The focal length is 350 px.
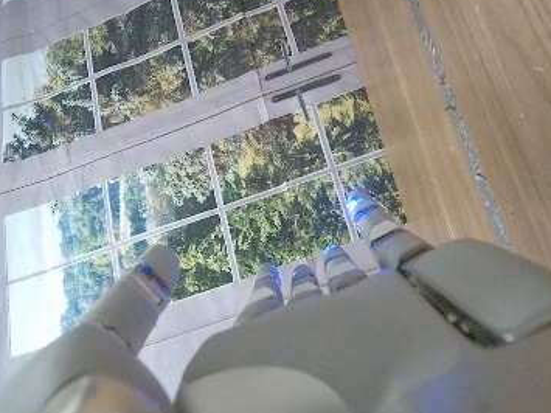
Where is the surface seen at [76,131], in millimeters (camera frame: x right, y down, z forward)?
(-377, -131, 680)

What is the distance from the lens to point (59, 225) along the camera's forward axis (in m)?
0.63

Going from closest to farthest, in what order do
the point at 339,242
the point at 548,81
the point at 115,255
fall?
1. the point at 548,81
2. the point at 339,242
3. the point at 115,255

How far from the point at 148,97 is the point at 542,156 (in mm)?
639

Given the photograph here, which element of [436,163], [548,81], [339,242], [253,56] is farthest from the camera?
[253,56]

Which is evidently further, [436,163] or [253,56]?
[253,56]

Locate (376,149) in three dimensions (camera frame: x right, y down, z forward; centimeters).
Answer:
(16.7, -8.5, 56.7)

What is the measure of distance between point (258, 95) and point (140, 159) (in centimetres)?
23.7

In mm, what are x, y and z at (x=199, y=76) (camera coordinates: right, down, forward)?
(-140, -222, 661)

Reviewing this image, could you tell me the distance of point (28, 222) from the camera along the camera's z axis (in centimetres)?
64.1

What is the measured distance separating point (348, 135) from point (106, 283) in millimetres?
463

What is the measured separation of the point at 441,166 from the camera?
1.134ft

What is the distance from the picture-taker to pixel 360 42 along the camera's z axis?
53.9 cm

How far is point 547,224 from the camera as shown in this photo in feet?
0.68

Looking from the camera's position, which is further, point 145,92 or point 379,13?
point 145,92

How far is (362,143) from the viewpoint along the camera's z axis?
0.57 meters

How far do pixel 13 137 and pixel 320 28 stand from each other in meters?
0.62

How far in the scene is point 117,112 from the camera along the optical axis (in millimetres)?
676

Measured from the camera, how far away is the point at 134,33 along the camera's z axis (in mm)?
716

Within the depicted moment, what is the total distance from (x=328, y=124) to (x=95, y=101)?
45.5 centimetres

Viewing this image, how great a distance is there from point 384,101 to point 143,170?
421 millimetres

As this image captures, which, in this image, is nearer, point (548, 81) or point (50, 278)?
point (548, 81)

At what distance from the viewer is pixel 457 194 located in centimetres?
32.3
